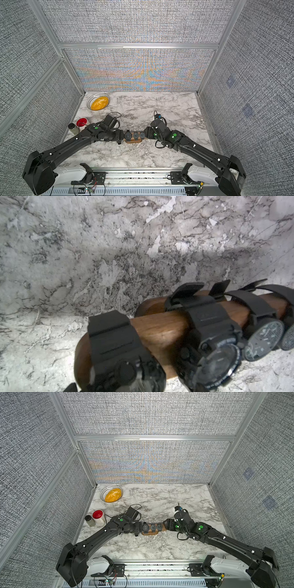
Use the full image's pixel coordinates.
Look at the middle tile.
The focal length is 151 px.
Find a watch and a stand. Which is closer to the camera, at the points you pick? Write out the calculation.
Watch: pixel (122, 384), depth ≈ 7.7 cm
Stand: pixel (160, 328), depth ≈ 10.6 cm
Depths: 7.7 < 10.6
Closer: watch
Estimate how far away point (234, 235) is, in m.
0.207
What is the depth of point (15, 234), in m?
0.141
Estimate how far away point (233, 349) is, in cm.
10.2
